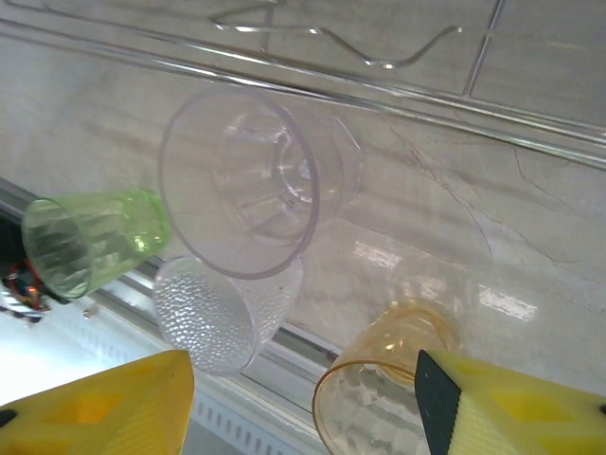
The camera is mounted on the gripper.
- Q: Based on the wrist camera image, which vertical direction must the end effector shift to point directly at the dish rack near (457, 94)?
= up
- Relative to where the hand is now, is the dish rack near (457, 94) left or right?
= right
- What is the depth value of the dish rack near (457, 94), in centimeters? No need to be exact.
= 19
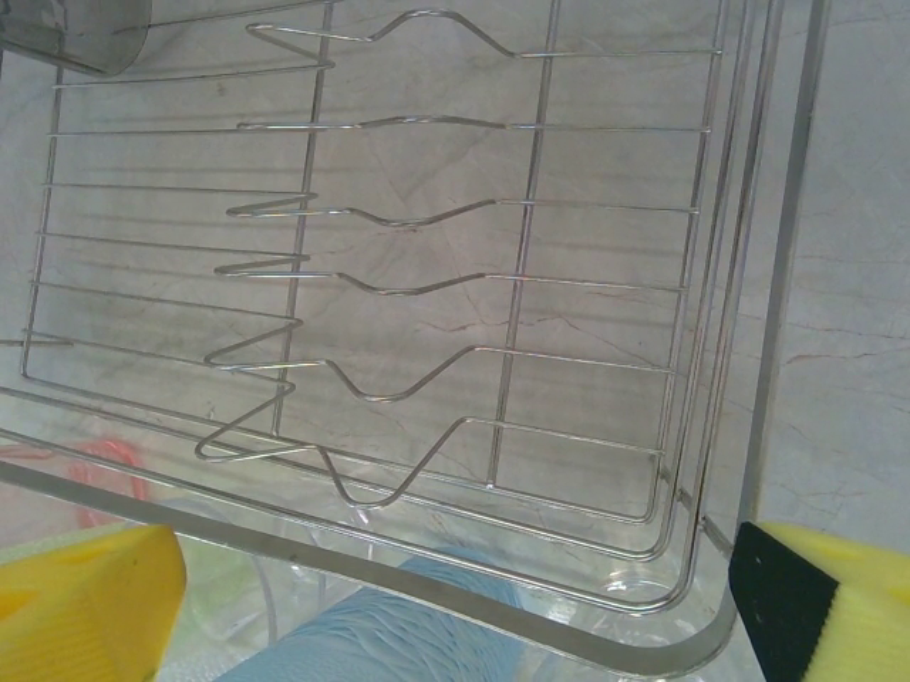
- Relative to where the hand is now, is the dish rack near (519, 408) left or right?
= right
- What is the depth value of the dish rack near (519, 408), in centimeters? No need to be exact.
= 25
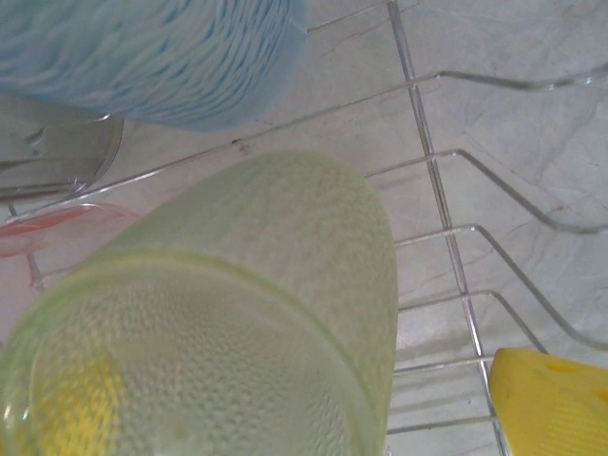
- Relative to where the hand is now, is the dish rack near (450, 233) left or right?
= right
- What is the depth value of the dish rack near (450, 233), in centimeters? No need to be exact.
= 18
